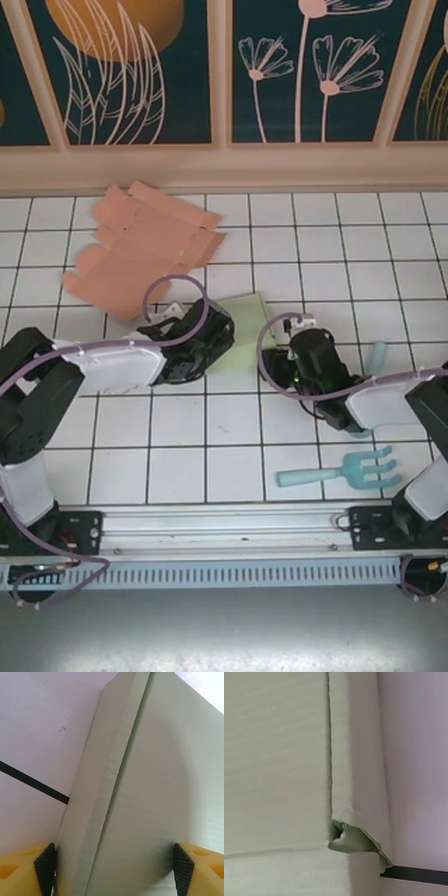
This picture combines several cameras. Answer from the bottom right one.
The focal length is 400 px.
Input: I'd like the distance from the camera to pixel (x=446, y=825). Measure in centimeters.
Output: The depth is 12.2 centimeters.
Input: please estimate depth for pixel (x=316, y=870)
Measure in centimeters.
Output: It's 8.7 centimeters away.
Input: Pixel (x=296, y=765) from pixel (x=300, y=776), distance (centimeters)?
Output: Estimated: 0.4 centimeters.
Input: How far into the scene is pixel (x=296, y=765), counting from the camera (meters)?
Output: Depth: 0.101 meters.
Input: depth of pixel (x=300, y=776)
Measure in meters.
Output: Looks like 0.099 meters.
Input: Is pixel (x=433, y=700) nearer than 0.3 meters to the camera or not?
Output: Yes
